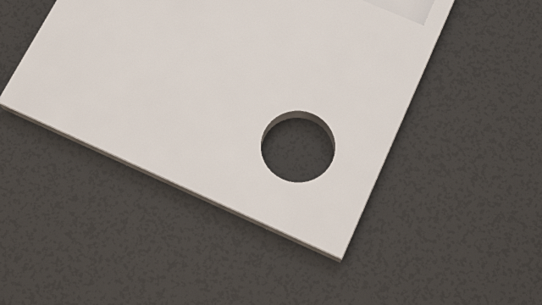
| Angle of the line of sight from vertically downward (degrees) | 16° |
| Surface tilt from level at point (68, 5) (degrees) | 0° |
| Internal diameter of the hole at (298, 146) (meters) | 0.033 meters |
